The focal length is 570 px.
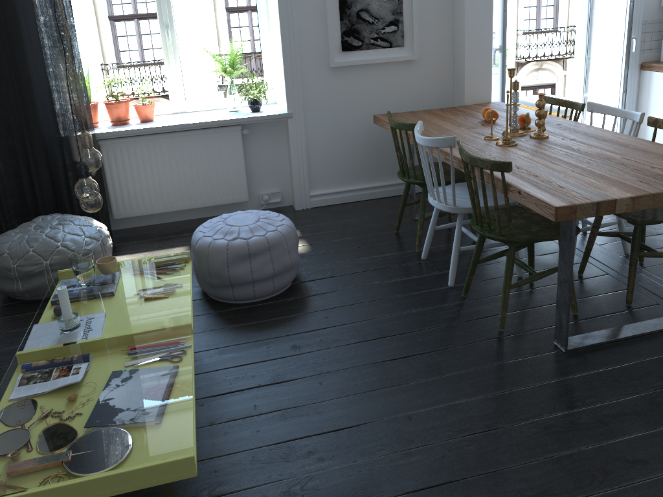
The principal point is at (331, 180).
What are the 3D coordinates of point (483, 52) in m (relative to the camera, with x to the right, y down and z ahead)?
(1.14, -0.97, 4.28)

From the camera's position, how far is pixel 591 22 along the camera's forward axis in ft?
50.7

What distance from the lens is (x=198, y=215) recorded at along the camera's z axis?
4.41 metres

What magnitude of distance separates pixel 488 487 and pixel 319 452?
0.57 meters

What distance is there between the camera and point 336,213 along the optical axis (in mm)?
4308

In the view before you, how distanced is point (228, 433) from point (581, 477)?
1.21 m

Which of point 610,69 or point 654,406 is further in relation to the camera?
point 610,69

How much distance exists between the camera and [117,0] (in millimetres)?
4215

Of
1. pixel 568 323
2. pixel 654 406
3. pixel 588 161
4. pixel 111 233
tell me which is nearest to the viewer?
pixel 654 406

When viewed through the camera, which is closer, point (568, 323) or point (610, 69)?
point (568, 323)

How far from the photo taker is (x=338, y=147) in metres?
4.42

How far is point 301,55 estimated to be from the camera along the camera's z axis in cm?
416

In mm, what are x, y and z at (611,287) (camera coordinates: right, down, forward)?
(1458, 558, 2969)

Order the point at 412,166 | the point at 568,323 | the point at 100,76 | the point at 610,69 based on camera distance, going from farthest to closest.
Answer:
the point at 610,69
the point at 100,76
the point at 412,166
the point at 568,323

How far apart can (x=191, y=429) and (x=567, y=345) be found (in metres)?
8.47

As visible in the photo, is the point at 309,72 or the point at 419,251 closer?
the point at 419,251

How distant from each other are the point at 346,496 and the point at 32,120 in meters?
3.10

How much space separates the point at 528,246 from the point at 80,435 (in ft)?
30.8

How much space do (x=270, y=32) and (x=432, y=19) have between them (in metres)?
1.26

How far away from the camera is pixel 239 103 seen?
4.33m

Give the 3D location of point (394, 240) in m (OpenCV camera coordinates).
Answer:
(0.42, 0.39, 3.75)

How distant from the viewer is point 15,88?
3.63 m

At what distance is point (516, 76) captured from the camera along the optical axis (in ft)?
45.3
